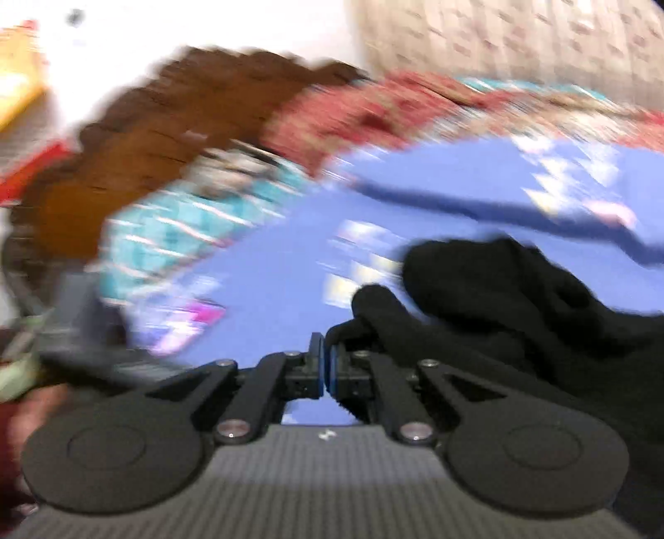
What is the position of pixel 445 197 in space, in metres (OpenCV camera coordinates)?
(0.209, -0.133, 0.516)

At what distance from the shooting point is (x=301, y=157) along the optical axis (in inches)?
33.31

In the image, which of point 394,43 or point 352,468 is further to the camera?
point 394,43

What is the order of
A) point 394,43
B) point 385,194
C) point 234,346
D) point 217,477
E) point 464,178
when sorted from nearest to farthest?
point 217,477 < point 234,346 < point 464,178 < point 385,194 < point 394,43

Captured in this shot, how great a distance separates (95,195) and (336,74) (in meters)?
1.052

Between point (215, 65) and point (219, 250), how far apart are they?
30.87 inches

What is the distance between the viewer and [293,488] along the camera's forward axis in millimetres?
42

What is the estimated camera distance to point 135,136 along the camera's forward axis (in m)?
0.839

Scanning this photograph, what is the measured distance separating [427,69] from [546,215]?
3.542 feet

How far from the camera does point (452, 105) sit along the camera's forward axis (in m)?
0.734

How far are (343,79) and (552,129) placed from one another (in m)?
0.920

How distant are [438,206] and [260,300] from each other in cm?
35.5

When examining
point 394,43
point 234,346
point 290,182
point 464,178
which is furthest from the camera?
point 394,43

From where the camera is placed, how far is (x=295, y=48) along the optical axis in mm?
1155

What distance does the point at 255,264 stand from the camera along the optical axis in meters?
0.610

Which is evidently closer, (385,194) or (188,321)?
(188,321)

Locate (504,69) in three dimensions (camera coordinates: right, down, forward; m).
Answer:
(0.658, -0.755, 0.838)

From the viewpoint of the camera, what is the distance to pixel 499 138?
0.511m

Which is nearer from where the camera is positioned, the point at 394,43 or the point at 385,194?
the point at 385,194

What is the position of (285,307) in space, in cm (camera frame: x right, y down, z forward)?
(-6.5, 5.4, 45.8)

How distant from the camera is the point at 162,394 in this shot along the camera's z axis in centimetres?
6.9

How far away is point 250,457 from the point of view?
0.049 m

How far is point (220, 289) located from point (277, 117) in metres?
0.720
